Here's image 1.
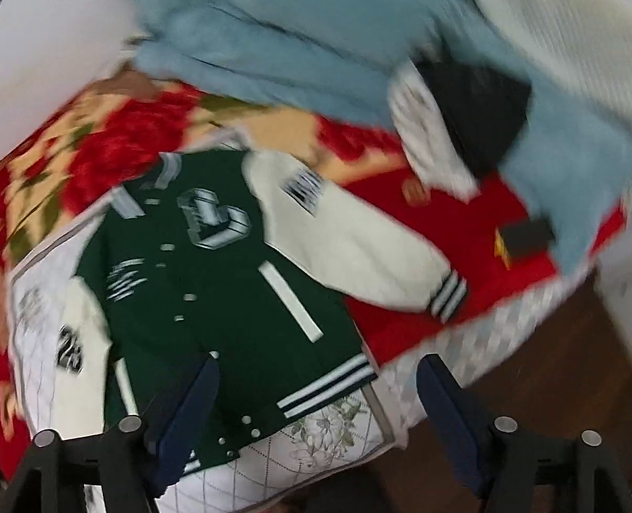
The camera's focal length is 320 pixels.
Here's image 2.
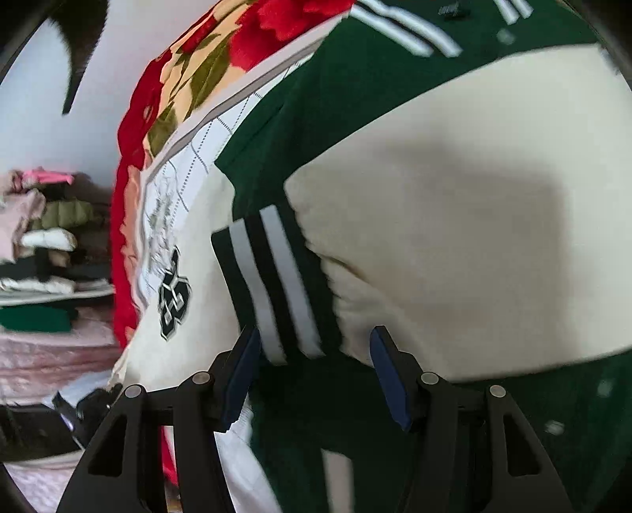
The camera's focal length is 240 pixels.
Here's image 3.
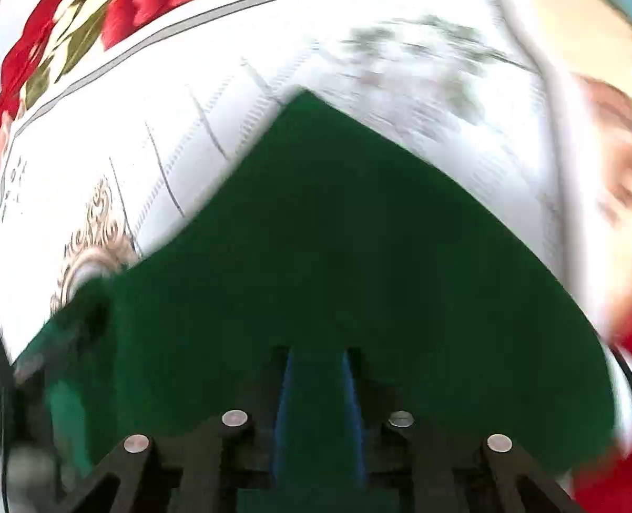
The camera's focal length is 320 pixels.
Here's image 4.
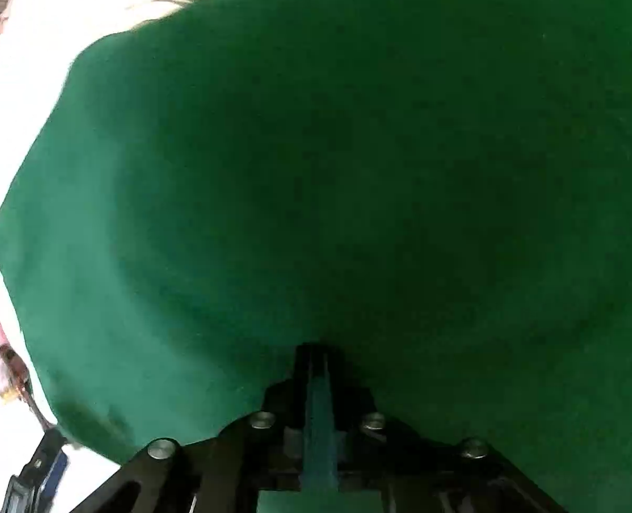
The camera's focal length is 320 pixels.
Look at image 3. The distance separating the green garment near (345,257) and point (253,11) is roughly 317 mm.
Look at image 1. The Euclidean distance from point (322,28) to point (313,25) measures 31 mm.
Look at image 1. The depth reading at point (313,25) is 717 mm.
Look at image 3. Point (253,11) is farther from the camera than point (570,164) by 91 mm.
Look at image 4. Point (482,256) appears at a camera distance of 105 mm.
